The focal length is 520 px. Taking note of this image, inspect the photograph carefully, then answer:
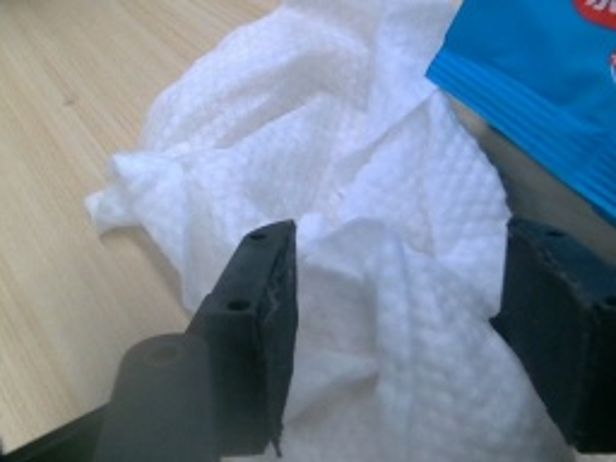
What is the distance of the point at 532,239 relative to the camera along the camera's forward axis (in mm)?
82

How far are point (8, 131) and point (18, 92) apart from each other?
0.066 feet

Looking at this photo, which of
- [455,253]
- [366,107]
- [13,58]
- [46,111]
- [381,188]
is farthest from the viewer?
[13,58]

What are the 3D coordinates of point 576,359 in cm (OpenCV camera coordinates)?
(3.6, 1.7, 6.7)

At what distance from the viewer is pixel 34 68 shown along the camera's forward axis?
8.29 inches

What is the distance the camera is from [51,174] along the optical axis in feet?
0.575

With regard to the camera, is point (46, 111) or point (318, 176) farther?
point (46, 111)

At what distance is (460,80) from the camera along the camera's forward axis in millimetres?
120

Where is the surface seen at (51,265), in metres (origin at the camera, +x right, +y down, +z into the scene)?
(-0.072, 0.010, 0.155)

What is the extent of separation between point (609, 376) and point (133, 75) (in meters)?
0.180

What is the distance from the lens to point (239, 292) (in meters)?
0.075

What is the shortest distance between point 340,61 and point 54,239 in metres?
0.101

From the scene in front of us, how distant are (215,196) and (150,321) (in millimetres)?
40

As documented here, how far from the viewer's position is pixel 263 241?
92 mm

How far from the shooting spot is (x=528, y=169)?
0.131 m

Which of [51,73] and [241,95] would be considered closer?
[241,95]

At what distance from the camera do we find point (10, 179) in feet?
0.586

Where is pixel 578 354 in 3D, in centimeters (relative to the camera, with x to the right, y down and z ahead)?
(3.6, 1.7, 6.7)

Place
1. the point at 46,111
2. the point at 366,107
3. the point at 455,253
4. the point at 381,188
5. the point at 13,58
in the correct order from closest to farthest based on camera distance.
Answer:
the point at 455,253, the point at 381,188, the point at 366,107, the point at 46,111, the point at 13,58

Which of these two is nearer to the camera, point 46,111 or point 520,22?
point 520,22

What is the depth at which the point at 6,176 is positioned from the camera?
18.0 cm

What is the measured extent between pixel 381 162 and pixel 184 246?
0.050 meters

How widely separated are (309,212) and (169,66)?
0.323 ft
